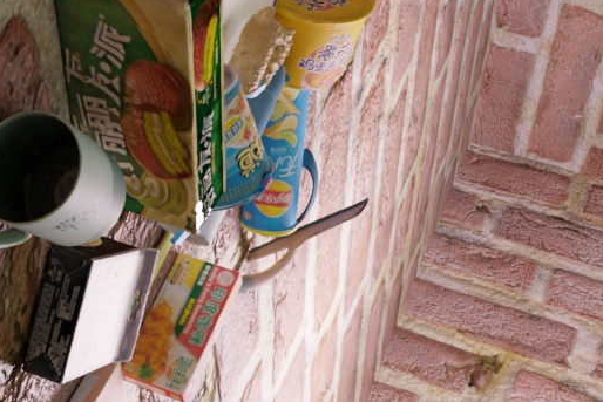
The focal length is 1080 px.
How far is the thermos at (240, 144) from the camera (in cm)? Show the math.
Edges: (233, 68), (196, 244)
Physical size across the line of sight ≈ 19.2 cm
Size in the image = √((233 - 196)² + (244 - 68)²) = 180 px
Distance = focal length × physical size / size in the image = 1080 × 19.2 / 180 = 115.2 cm
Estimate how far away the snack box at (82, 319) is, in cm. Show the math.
Edges: (104, 238), (68, 381)
Physical size across the line of sight ≈ 13.2 cm
Size in the image = √((104 - 68)² + (381 - 238)²) = 147 px
Distance = focal length × physical size / size in the image = 1080 × 13.2 / 147 = 97.0 cm
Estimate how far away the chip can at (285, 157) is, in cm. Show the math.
Edges: (309, 91), (268, 236)
Physical size across the line of sight ≈ 18.3 cm
Size in the image = √((309 - 268)² + (236 - 91)²) = 151 px
Distance = focal length × physical size / size in the image = 1080 × 18.3 / 151 = 130.9 cm
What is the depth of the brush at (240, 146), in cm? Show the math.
Edges: (271, 8), (198, 244)
Physical size across the line of sight ≈ 24.6 cm
Size in the image = √((271 - 198)² + (244 - 8)²) = 247 px
Distance = focal length × physical size / size in the image = 1080 × 24.6 / 247 = 107.6 cm
